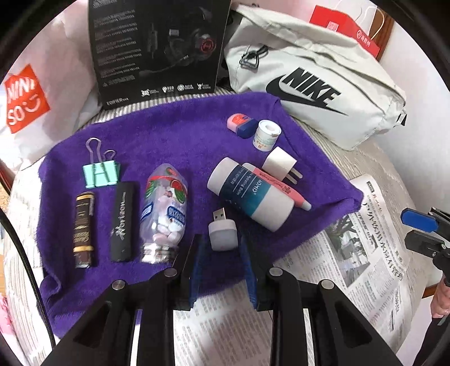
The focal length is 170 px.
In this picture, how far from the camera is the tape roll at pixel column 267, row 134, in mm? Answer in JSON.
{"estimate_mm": 193}
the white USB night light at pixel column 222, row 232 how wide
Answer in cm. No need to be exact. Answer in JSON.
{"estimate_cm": 2}
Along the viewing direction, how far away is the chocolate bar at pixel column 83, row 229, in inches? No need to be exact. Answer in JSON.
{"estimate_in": 5}
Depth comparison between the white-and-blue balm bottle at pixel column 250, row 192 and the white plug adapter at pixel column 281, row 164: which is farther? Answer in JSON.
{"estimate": "white plug adapter"}
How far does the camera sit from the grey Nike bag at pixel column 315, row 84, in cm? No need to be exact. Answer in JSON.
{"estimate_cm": 21}
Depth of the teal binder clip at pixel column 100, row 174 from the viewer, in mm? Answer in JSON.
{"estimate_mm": 152}
